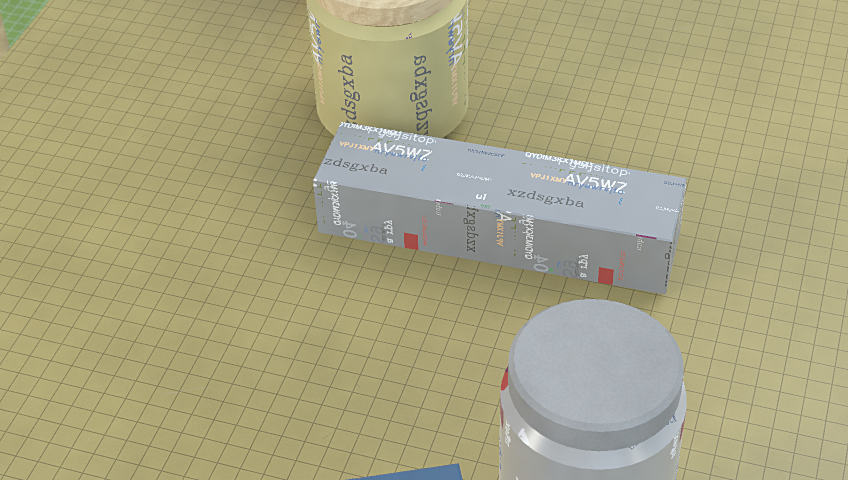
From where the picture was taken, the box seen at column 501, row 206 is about 76.6 cm away.
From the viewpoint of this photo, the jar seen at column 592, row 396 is 54.8 cm away.
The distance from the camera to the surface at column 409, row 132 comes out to 83.8 cm.
